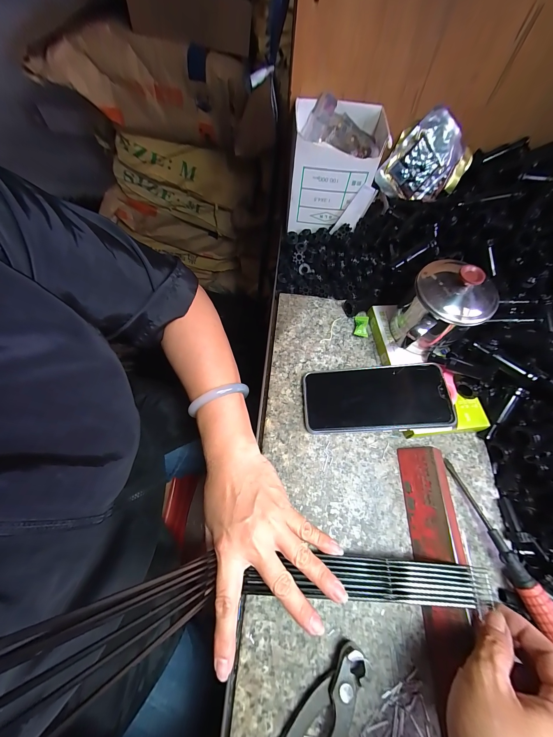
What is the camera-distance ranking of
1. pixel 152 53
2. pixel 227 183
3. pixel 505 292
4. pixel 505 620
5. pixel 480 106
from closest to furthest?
pixel 505 620
pixel 505 292
pixel 480 106
pixel 152 53
pixel 227 183

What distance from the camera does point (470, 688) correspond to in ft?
0.545

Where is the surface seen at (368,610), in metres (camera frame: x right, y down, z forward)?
(0.082, 0.216, 0.232)

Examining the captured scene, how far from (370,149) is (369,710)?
0.611 m

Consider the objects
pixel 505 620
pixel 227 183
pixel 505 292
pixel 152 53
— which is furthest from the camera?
pixel 227 183

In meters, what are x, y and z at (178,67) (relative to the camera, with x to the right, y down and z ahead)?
(-0.236, -0.724, 0.623)

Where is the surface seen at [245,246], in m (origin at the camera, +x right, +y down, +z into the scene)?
(-0.135, -0.527, 1.125)

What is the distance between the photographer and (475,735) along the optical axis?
151 millimetres

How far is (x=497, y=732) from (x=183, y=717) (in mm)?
334

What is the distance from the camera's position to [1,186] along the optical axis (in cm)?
15.7

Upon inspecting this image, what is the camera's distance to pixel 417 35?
1.141 feet

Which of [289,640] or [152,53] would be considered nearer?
[289,640]

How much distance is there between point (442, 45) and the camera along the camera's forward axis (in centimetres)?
28.9

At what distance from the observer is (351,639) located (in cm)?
22.2

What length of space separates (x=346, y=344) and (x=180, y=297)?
217 mm

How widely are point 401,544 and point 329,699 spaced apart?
0.129m

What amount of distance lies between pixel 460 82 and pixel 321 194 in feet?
0.679

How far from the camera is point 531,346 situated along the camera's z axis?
285 millimetres

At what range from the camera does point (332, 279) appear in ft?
1.346

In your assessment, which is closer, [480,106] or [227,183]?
[480,106]

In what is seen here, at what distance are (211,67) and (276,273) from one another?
0.610m

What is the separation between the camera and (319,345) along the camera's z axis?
0.349 m
